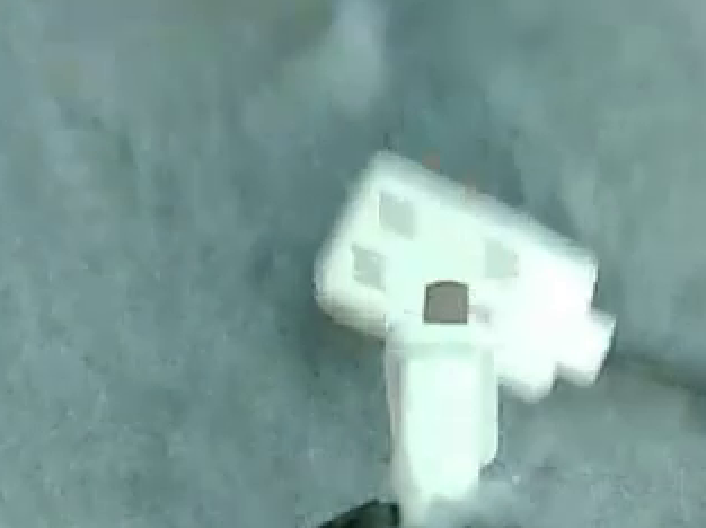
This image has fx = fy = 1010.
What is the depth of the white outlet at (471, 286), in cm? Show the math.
True size ~ 5.6 cm
Edges: (337, 223), (605, 349)
Size in pixels = sqrt((605 - 337)**2 + (349 - 223)**2) = 296 px
Depth = focal length * true size / size in pixels = 1010 * 5.6 / 296 = 19.1 cm
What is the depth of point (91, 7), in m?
0.212
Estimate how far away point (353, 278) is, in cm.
18.8
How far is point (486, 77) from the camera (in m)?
0.212
